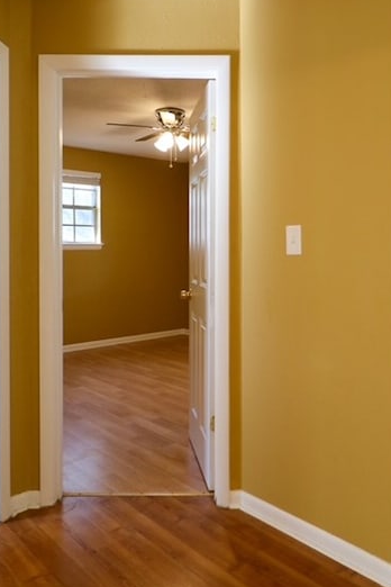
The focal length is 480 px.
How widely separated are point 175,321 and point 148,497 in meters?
4.62

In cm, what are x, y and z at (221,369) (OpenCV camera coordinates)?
(13, 35, 230)

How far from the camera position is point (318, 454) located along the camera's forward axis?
1.96 metres

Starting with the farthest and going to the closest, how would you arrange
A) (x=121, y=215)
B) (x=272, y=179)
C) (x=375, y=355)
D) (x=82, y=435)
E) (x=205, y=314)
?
(x=121, y=215) → (x=82, y=435) → (x=205, y=314) → (x=272, y=179) → (x=375, y=355)

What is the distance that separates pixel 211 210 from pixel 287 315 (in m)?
0.64

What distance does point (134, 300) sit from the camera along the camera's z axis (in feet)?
21.8

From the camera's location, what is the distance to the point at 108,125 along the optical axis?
4910mm

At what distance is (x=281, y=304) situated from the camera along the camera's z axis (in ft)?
6.83

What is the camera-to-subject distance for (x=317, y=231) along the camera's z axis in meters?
1.89

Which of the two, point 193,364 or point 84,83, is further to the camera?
point 84,83

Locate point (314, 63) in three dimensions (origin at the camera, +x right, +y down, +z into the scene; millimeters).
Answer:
(481, -933, 1835)

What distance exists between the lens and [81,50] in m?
2.24

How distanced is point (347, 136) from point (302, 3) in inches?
24.1

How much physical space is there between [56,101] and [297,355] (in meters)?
1.63

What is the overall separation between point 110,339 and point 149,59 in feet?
15.2

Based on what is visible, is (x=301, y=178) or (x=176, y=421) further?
(x=176, y=421)

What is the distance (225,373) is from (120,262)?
4.40 metres

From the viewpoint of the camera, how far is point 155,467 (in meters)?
2.85

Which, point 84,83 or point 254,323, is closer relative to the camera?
point 254,323

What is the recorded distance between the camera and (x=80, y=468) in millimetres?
2880

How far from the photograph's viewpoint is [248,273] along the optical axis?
7.32 ft

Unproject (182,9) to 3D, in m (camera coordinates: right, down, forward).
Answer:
(-0.06, -1.34, 2.18)

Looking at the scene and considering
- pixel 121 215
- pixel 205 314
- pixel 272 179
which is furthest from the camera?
pixel 121 215
